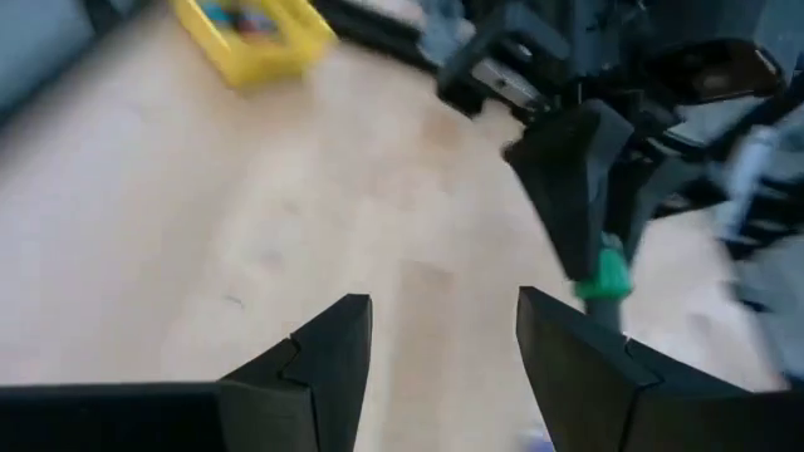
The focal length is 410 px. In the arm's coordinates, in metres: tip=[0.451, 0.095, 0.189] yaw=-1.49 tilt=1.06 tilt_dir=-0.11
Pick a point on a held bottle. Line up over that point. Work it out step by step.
Held bottle: pixel (609, 273)
Where the gripper would land: (327, 445)
Error right in the picture ≈ 0.092 m
Error up in the picture ≈ 0.043 m
Picture right, in the arm's axes = (cos(yaw), sin(yaw)) = (cos(-1.49), sin(-1.49)) = (0.081, -0.997)
Picture up, in the arm's axes = (-sin(yaw), cos(yaw)) = (0.997, 0.081)
Move = error right × picture right + error up × picture up = 0.092 × (0.081, -0.997) + 0.043 × (0.997, 0.081) = (0.050, -0.088) m
Goal = tip + move = (0.451, 0.095) + (0.050, -0.088) = (0.501, 0.007) m
Length of the move = √(0.050² + (-0.088)²) = 0.101 m
Already lined up (within 0.02 m)? 0.101 ≥ 0.02, so no
